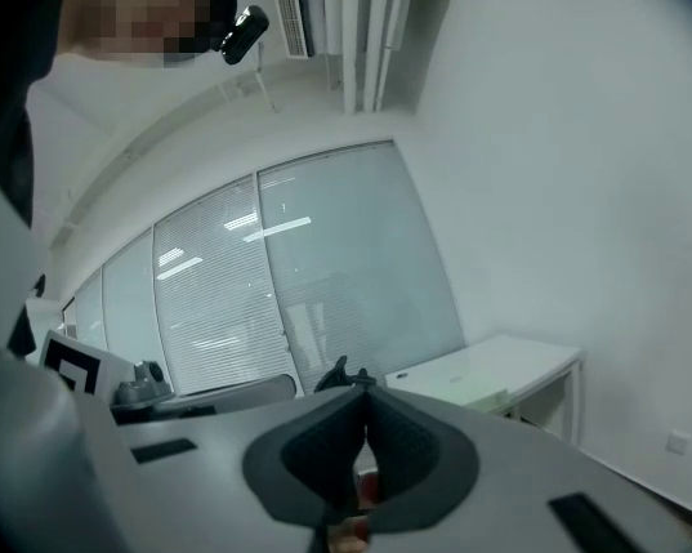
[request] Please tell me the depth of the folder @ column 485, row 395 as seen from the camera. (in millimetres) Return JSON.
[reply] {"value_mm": 448}
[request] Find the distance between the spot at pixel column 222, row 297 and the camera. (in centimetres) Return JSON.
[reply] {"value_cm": 126.7}
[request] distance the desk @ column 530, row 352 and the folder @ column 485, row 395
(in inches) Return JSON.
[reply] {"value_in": 18.4}
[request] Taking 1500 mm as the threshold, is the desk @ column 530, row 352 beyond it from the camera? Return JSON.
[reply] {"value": false}
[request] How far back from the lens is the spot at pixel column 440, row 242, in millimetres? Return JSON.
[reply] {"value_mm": 1233}
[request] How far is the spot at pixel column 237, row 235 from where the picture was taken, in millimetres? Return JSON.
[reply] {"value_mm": 1341}
